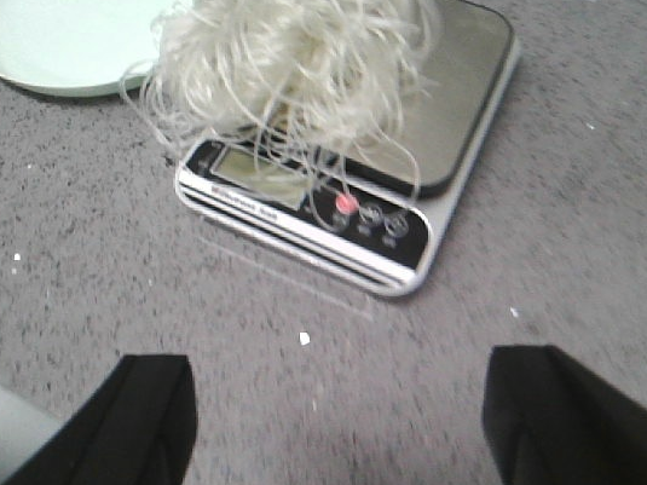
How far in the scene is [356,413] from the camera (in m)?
0.297

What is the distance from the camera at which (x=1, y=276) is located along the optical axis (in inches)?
12.82

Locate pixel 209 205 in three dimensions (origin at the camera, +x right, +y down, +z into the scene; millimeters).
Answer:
(-62, -21, 325)

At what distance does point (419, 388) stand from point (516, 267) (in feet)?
0.296

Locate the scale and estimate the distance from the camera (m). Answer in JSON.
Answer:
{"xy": [457, 70], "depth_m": 0.350}

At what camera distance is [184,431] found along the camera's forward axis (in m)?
0.097

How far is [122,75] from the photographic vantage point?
1.179 ft

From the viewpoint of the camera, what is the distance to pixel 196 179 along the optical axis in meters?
0.331

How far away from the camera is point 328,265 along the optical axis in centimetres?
31.1

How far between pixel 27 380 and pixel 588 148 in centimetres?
34.5

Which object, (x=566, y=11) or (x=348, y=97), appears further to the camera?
(x=566, y=11)

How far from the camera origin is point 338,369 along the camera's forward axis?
30.7 cm

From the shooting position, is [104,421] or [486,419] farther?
[486,419]

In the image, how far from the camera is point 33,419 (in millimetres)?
293

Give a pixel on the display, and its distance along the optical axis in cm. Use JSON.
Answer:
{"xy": [255, 172], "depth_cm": 33.2}

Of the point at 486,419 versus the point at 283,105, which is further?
the point at 283,105

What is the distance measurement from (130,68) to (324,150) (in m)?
0.137

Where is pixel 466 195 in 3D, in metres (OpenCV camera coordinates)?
(0.085, -0.028, 0.355)

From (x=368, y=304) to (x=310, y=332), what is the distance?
3.5 cm
